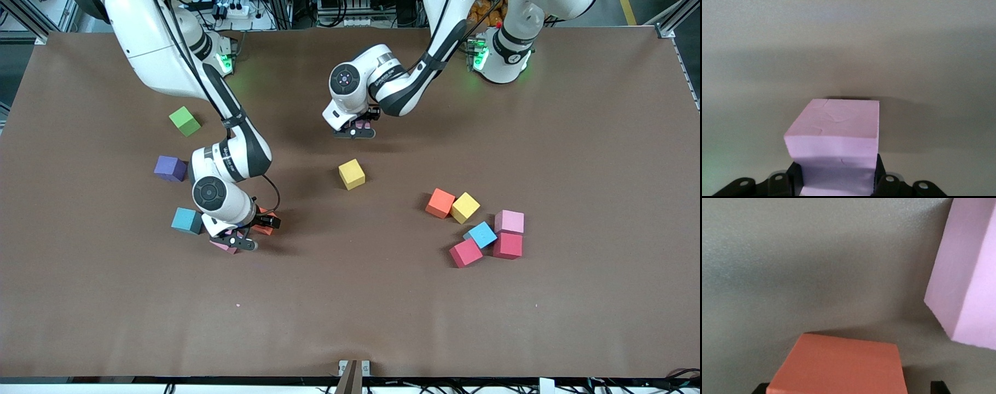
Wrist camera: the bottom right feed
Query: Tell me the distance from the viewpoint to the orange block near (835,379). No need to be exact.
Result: 5 in.
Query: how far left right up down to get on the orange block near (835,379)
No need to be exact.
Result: Left: 0 in; up: 1 in.
